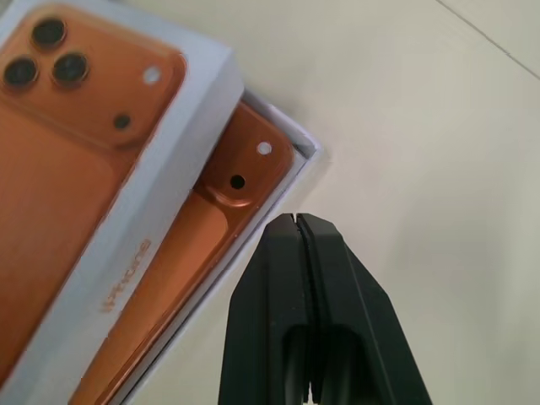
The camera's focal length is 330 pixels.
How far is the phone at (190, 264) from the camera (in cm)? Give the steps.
Physical size ~ 12.9 cm
Edge pixels: (127, 376), (271, 124)
Apparent size = sqrt((271 - 127)**2 + (376 - 124)**2) = 290 px
Depth = focal length * physical size / apparent size = 330 * 12.9 / 290 = 14.7 cm
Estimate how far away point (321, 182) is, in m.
0.19
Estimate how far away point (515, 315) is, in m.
0.18
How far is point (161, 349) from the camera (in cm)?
15.2
